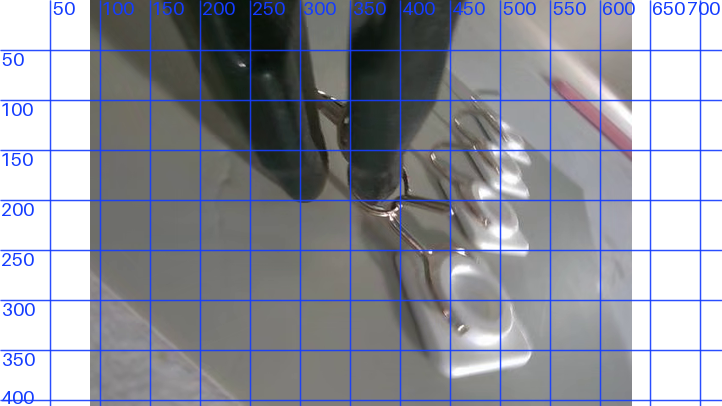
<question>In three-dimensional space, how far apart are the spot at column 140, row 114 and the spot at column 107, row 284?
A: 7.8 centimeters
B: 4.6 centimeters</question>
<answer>B</answer>
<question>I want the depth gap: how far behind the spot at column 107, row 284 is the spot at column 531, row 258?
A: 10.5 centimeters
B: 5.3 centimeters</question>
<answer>A</answer>
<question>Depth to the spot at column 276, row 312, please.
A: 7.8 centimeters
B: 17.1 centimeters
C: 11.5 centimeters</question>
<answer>A</answer>
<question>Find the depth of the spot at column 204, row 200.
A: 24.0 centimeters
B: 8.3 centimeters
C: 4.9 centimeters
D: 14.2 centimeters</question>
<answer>B</answer>
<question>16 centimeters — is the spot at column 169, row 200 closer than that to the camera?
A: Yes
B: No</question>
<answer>A</answer>
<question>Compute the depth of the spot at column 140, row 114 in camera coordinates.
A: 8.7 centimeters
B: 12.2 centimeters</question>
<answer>A</answer>
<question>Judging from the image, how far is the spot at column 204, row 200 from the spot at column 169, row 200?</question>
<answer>0.7 centimeters</answer>
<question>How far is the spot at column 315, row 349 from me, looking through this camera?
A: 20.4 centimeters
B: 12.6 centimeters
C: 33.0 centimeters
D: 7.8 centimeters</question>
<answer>D</answer>
